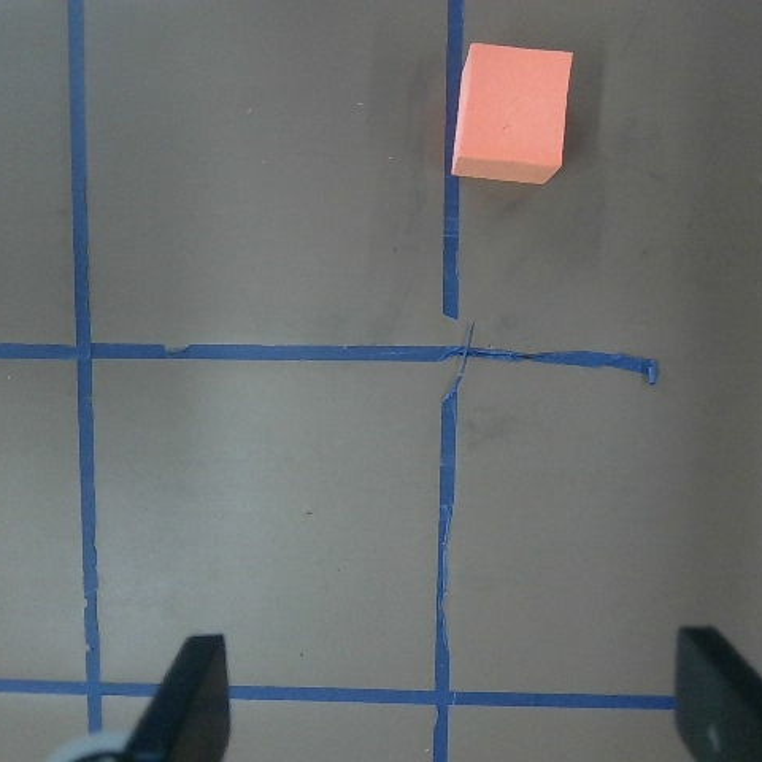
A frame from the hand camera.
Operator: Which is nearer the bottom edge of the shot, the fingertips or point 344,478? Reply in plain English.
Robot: The fingertips are nearer the bottom of the shot than point 344,478.
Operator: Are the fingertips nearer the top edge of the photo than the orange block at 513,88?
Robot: No.
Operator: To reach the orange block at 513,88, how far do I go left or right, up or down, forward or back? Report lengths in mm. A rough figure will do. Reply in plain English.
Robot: The hand-frame displacement from the fingertips to the orange block at 513,88 is 53 mm to the right, 196 mm up and 274 mm forward.
